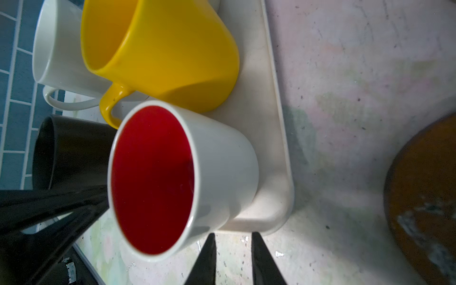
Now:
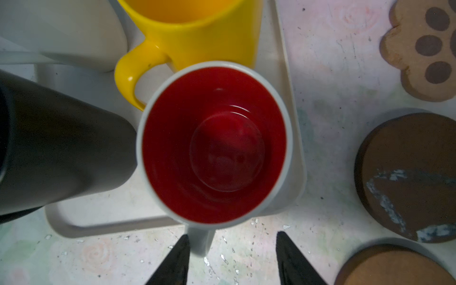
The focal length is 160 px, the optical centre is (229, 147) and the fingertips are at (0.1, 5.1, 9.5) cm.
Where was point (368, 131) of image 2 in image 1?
[414, 131]
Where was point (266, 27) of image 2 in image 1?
[257, 22]
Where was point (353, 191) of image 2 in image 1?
[381, 226]
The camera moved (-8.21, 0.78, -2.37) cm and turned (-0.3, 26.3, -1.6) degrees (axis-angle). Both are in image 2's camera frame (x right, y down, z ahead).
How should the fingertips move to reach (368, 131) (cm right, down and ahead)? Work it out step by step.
Match in image 1: (414, 131)
Lens distortion: small
Without the rotation = (414, 131) rotated by (0.3, -26.3, 1.6) degrees = (297, 138)
Parallax in x = 297 - 368 = -71 px
Pixels from centre = 297 - 229 = 68 px
Depth = (focal length × move right - pixels from centre × move ahead) / parallax = (160 × (-8.21) - 68 × (-2.37)) / (-71) = (-1313.6 - (-161.16)) / (-71) = -1152.44 / (-71) = 16.2 cm
Right of the camera = (x - centre x) × depth / focal length = (368 - 229) × 16.2 / 160 = 14.1 cm
Down from the camera = (y - centre y) × depth / focal length = (131 - 147) × 16.2 / 160 = -1.6 cm
From the fingertips = (right, down, depth) - fingertips = (14.1, -1.6, 16.2) - (0.1, 5.1, 9.5) = (14.0, -6.7, 6.7) cm
If I closed now, would that point be between the fingertips? no
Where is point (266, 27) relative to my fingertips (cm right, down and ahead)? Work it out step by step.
Match in image 1: (257, 22)
Lens distortion: small
Without the rotation = (257, 22) rotated by (0.3, -26.3, 1.6) degrees = (186, 18)
Parallax in x = 186 - 266 = -80 px
Pixels from centre = 186 - 229 = -43 px
Depth = (focal length × move right - pixels from centre × move ahead) / parallax = (160 × (-8.21) - (-43) × (-2.37)) / (-80) = (-1313.6 - 101.91) / (-80) = -1415.51 / (-80) = 17.7 cm
Right of the camera ≈ 4.1 cm
Down from the camera ≈ -12.4 cm
From the fingertips = (right, down, depth) - fingertips = (4.1, -12.4, 17.7) - (0.1, 5.1, 9.5) = (4.0, -17.5, 8.2) cm
If I closed now, would that point be between the fingertips? no
